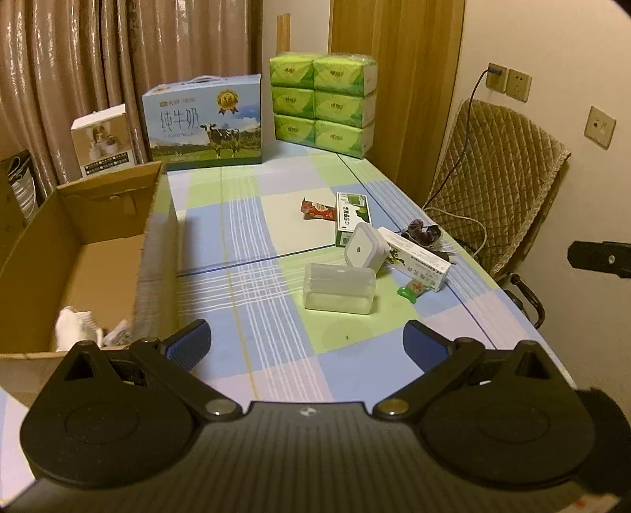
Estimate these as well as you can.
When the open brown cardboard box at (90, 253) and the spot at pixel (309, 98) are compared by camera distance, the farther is the spot at pixel (309, 98).
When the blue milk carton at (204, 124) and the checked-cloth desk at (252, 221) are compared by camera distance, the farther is the blue milk carton.
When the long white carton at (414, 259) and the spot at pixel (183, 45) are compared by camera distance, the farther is the spot at pixel (183, 45).
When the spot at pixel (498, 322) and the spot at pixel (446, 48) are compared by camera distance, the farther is the spot at pixel (446, 48).
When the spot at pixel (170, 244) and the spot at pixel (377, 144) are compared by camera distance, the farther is the spot at pixel (377, 144).
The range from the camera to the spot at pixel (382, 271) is 16.8 inches.
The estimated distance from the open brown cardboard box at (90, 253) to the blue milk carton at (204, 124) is 14.6 inches.
